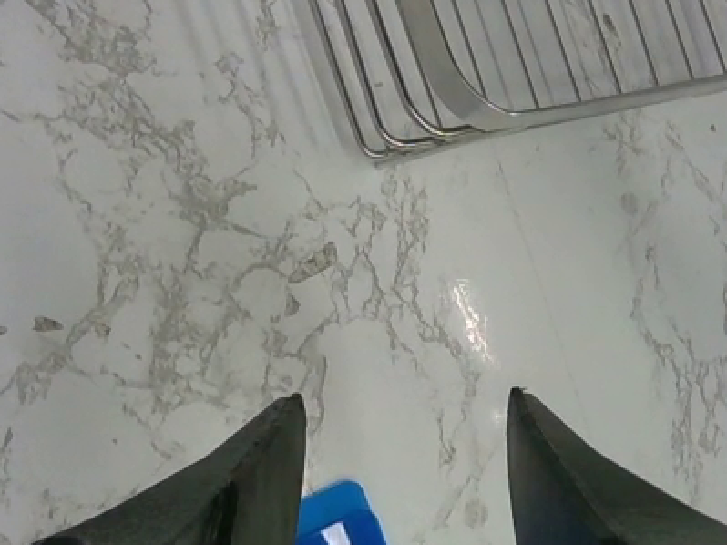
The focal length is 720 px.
Is pixel 179,102 in excess of 40 cm from the lens?
A. No
B. Yes
Answer: A.
Any idea how far pixel 401,487 is from pixel 312,104?
A. 8.8 cm
B. 17.2 cm
C. 2.3 cm
D. 4.5 cm
Answer: B.
Estimate the camera's range to pixel 294,181.
A. 19.3 cm
B. 31.1 cm
C. 11.9 cm
Answer: B.
How far is it from pixel 294,181 over to pixel 174,132?
A. 7.3 cm
B. 10.4 cm
C. 14.6 cm
D. 5.2 cm
Answer: D.
Is distance camera to pixel 358,283 smaller than 20 cm?
A. Yes
B. No
Answer: B.
Quick one: depth of pixel 401,487?
A. 69.6 cm
B. 46.1 cm
C. 105.1 cm
D. 30.5 cm
Answer: D.
